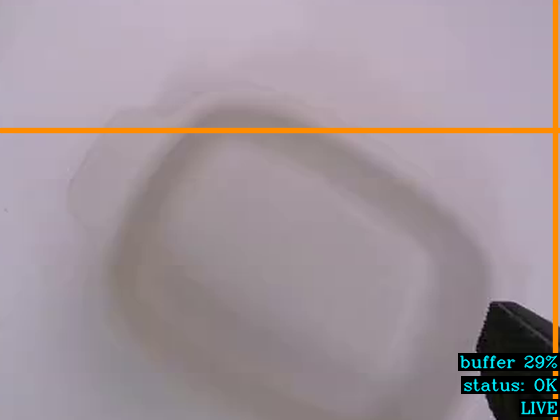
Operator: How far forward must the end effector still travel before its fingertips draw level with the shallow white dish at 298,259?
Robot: 16.1 centimeters
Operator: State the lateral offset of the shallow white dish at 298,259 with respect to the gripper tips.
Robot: 3.5 centimeters right
